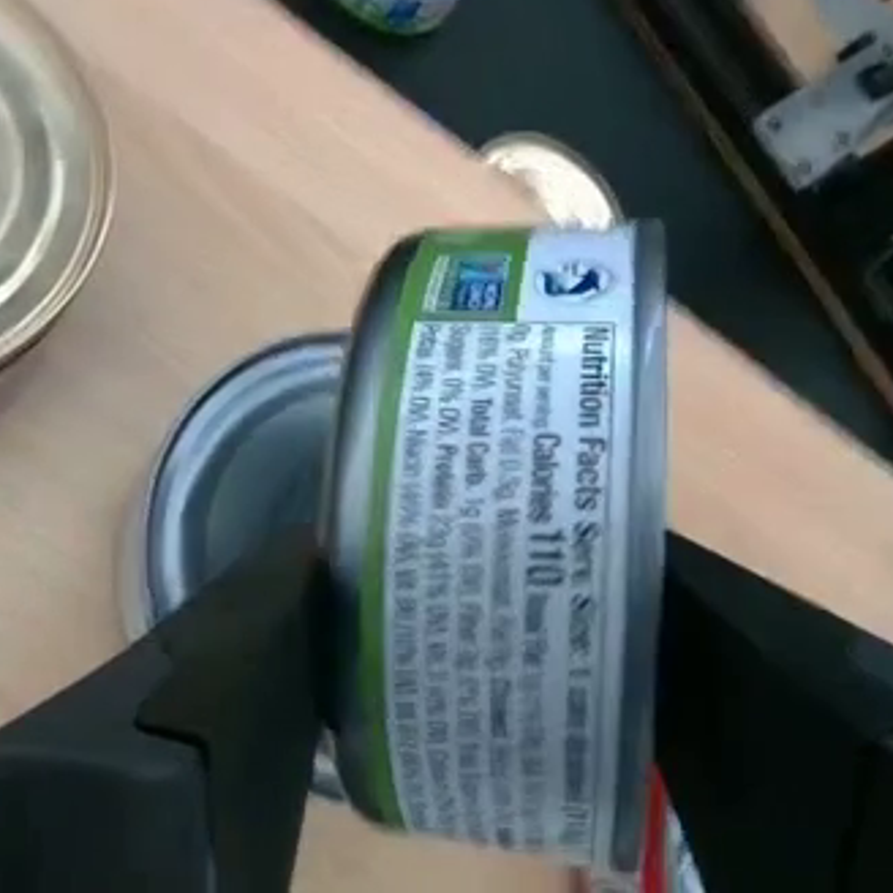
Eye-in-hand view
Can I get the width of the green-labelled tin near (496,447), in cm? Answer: 3.3 cm.
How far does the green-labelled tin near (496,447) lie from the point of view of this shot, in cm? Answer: 8.7 cm.
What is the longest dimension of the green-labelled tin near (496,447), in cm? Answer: 6.9 cm.
